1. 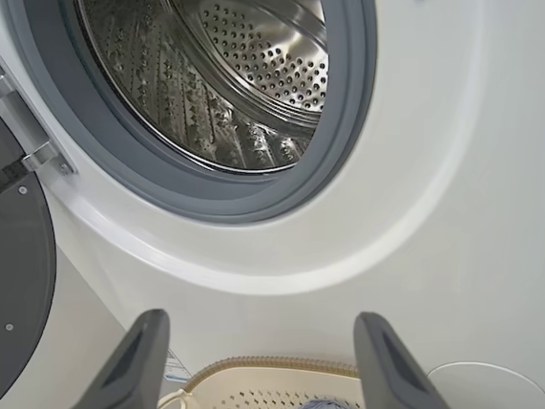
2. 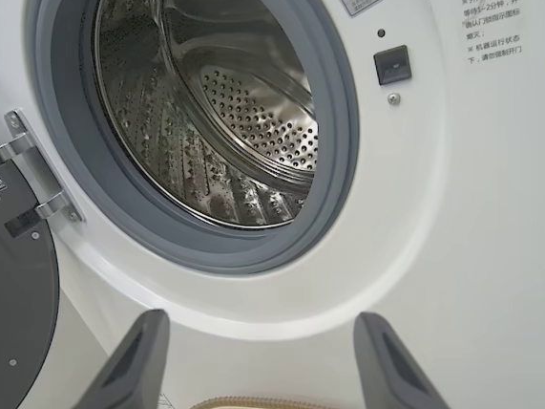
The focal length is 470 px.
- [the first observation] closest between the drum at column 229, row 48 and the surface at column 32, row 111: the surface at column 32, row 111
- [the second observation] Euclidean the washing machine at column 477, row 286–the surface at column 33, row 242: 0.436 m
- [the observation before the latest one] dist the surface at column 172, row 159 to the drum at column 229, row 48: 0.267 m
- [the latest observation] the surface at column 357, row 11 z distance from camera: 0.311 m
